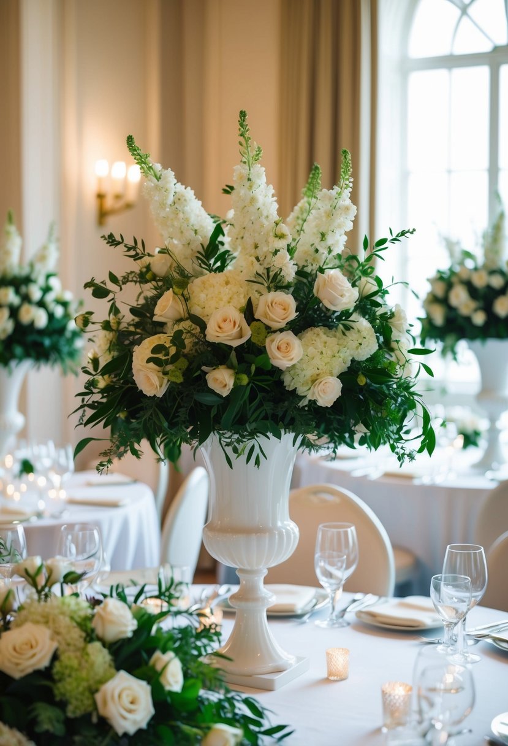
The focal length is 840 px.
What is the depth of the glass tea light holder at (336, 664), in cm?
163.9
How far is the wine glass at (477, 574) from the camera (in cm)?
165.0
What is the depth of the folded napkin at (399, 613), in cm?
197.9
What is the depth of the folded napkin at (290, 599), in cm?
210.5
